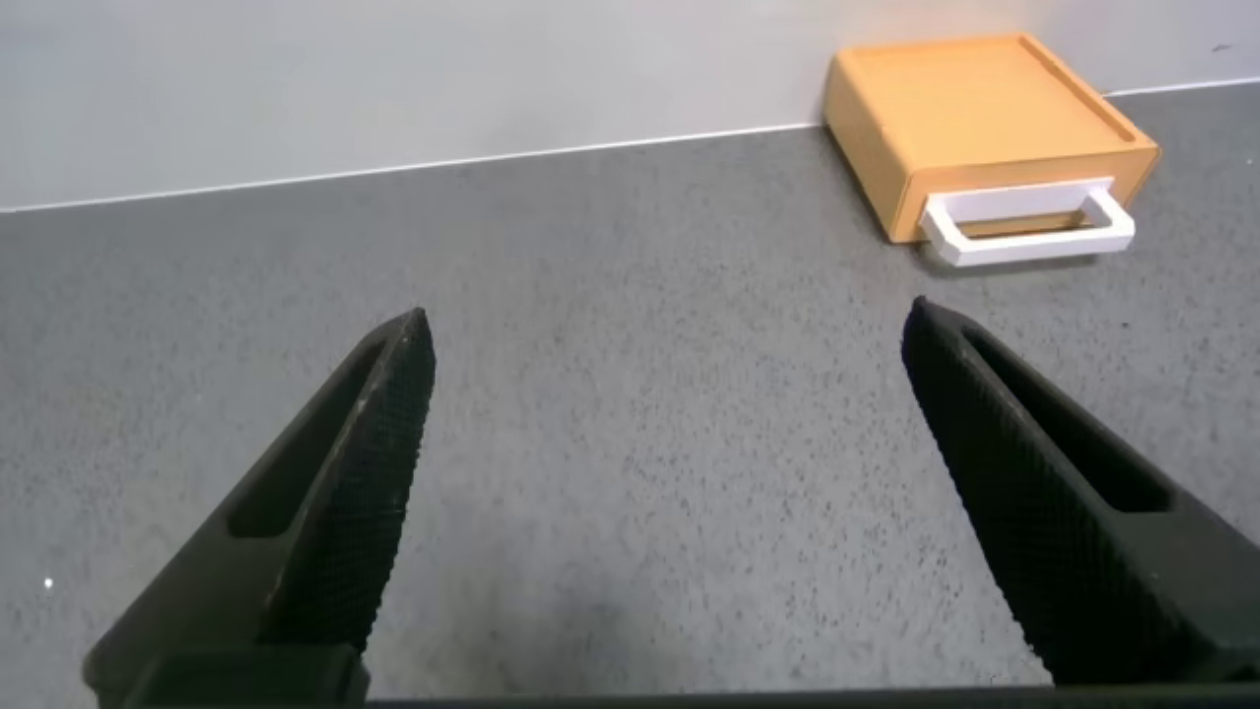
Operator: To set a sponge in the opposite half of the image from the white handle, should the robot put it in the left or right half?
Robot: left
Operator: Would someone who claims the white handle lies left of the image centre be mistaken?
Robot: yes
